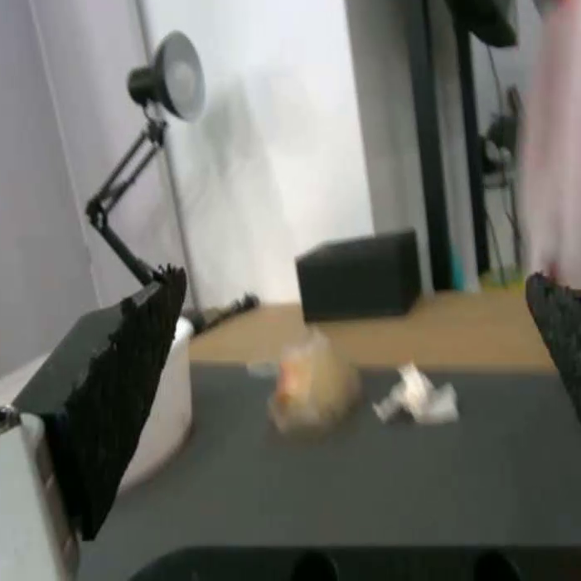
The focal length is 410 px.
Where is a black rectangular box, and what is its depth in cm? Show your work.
Pixel: (365, 277)
Endpoints: (300, 287), (418, 270)
Size in the image = √((418 − 300)² + (287 − 270)²) = 119 px
Real size ≈ 21.6 cm
Depth = focal length × real size ÷ size in the image = 410 × 21.6 ÷ 119 = 74.4 cm
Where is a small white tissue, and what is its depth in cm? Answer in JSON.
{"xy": [431, 405], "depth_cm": 41.0}
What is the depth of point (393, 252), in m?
0.654
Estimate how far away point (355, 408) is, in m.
0.467
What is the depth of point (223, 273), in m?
1.038
